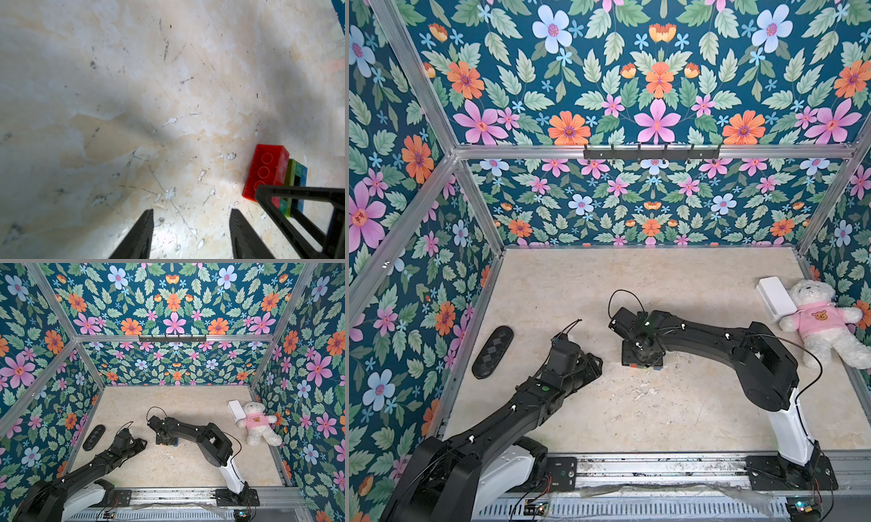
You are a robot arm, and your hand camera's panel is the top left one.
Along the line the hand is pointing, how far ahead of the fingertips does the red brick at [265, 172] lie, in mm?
72 millimeters
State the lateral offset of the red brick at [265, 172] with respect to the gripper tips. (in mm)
right 81 millimeters
